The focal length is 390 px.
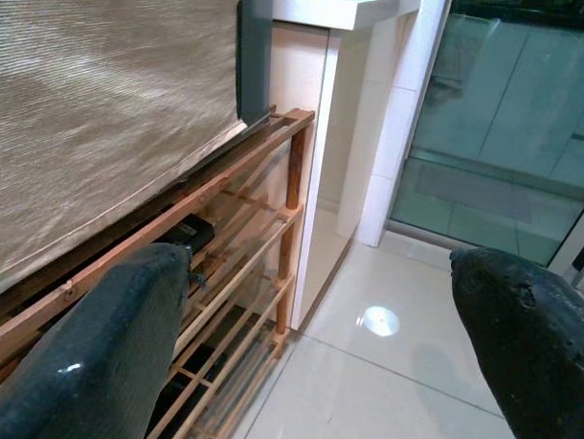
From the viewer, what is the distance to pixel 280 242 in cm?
75.8

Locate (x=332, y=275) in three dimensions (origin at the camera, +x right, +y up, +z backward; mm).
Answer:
(126, -173, -1181)

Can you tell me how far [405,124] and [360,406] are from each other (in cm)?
72.4

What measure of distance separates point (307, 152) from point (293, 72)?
133 millimetres

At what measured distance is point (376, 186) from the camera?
1.15 metres

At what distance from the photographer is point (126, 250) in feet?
1.03

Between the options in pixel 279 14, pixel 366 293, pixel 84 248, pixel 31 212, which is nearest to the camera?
pixel 31 212

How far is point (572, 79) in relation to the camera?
1.14 meters

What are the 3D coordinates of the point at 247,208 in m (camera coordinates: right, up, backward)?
(-0.082, 0.020, -0.721)

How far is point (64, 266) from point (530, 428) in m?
0.30

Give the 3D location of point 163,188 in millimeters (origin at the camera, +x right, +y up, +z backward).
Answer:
(-115, 28, -347)

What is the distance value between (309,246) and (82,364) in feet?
2.43

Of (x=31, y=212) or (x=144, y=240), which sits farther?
(x=144, y=240)

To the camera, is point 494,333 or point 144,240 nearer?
point 494,333

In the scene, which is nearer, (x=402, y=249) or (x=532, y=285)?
(x=532, y=285)

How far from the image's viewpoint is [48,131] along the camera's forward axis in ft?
0.77

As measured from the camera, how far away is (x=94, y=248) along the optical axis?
0.30 meters

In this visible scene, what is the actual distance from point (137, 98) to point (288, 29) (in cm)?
37.5

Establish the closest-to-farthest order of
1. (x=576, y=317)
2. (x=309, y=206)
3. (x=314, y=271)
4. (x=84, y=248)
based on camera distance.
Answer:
(x=576, y=317) < (x=84, y=248) < (x=309, y=206) < (x=314, y=271)

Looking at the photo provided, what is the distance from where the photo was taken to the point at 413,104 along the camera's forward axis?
1.02 meters

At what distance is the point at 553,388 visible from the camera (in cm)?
6.4

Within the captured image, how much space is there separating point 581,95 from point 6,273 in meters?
1.45

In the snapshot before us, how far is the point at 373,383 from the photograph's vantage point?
0.91 meters
